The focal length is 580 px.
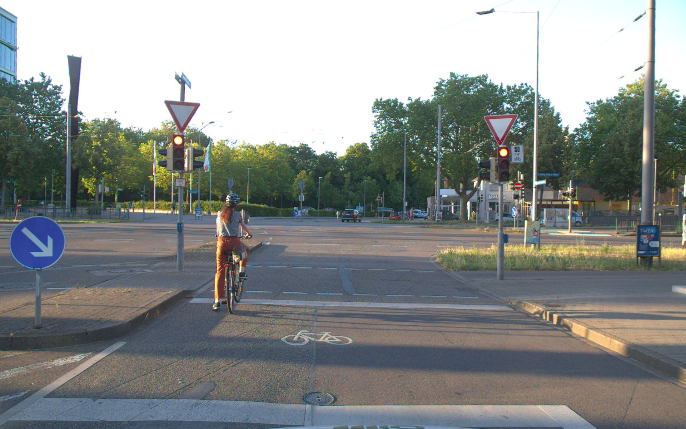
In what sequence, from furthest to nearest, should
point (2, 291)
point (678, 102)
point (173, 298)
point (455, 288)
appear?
point (678, 102) → point (455, 288) → point (2, 291) → point (173, 298)

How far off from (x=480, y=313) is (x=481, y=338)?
197 cm

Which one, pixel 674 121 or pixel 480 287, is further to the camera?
pixel 674 121

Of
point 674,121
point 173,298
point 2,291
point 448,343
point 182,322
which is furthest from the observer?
point 674,121

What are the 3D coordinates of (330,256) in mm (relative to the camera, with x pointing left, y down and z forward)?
(615, 1455, 19402)

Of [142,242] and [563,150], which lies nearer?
[142,242]

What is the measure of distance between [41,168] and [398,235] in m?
53.7

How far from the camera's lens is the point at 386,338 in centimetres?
733

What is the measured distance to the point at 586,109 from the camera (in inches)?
2887

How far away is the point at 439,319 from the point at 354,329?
162cm

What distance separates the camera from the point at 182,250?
20785 mm

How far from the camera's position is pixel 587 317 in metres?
8.36

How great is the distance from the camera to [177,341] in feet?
22.5

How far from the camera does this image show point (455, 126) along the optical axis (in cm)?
6827

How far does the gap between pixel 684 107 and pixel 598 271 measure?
62353 millimetres

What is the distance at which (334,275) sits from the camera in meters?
14.2

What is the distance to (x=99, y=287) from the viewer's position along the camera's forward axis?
1089cm

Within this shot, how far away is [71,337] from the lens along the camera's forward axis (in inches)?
255

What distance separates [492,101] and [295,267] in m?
57.1

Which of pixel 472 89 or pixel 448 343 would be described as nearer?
pixel 448 343

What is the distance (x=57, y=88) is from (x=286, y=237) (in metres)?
56.3

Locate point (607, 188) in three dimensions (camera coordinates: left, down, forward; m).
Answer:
(-28.25, -2.37, 62.82)

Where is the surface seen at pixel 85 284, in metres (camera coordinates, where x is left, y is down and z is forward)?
(5.34, 1.42, 11.73)
